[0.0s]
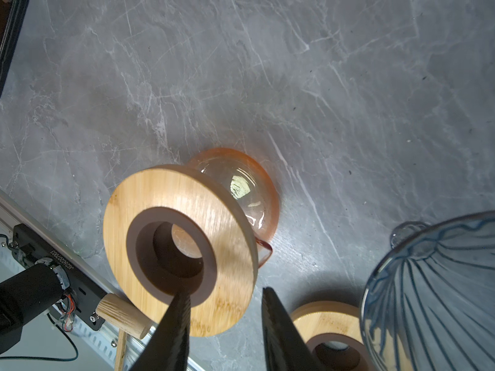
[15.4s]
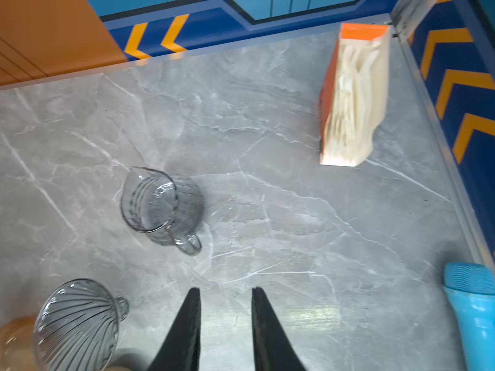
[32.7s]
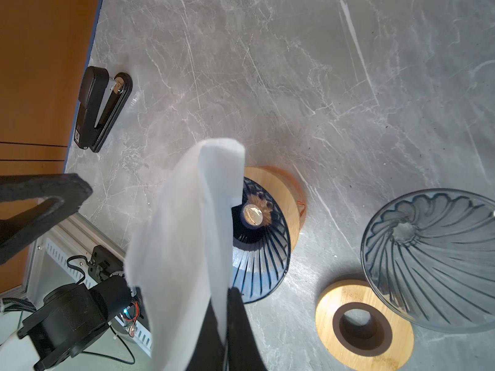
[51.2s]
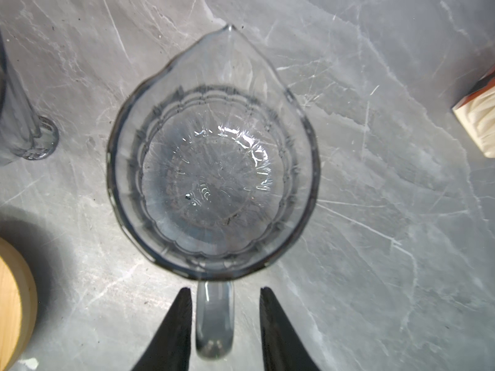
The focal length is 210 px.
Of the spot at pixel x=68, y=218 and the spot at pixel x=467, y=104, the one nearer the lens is the spot at pixel x=68, y=218.
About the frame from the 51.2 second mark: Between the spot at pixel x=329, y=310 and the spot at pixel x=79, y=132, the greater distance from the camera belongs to the spot at pixel x=329, y=310.
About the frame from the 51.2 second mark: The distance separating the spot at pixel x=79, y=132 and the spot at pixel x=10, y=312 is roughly 11.8 centimeters.
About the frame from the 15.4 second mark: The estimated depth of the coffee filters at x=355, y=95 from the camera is 27.3 centimeters.
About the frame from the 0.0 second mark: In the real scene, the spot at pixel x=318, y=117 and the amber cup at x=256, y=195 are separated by 8.3 centimeters, point to point.
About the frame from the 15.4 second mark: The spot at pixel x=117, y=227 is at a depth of 34.5 centimeters.
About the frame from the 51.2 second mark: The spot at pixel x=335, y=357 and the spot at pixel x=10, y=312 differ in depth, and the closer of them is the spot at pixel x=10, y=312.
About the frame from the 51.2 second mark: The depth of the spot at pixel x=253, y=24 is 17.7 centimeters.
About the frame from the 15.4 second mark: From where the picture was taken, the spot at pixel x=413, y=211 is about 33.9 centimeters away.
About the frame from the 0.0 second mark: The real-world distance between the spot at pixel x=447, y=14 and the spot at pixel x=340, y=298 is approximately 21.6 centimeters.
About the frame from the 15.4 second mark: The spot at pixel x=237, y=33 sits 43.5 centimeters from the camera.
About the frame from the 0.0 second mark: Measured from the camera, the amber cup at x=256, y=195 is 20.2 centimeters away.
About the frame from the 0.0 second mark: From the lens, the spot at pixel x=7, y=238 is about 31.1 centimeters away.
